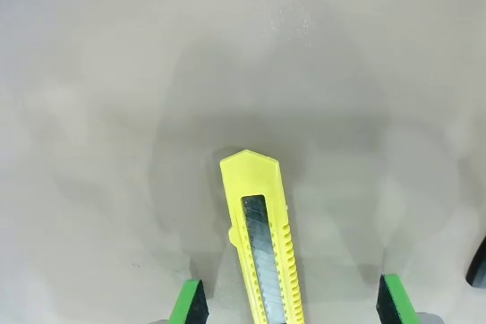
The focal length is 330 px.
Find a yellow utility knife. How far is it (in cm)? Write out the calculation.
Position in the image: (260, 234)
Edge pixels: (242, 272), (296, 266)
Apparent span = sqrt((296 - 242)^2 + (272 - 266)^2) = 54 px
Physical span ≈ 2.4 cm
Depth = focal length * physical span / apparent span = 330 * 2.4 / 54 = 14.7 cm
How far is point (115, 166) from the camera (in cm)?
12.9
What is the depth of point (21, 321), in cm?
16.9
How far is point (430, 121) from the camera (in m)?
0.12
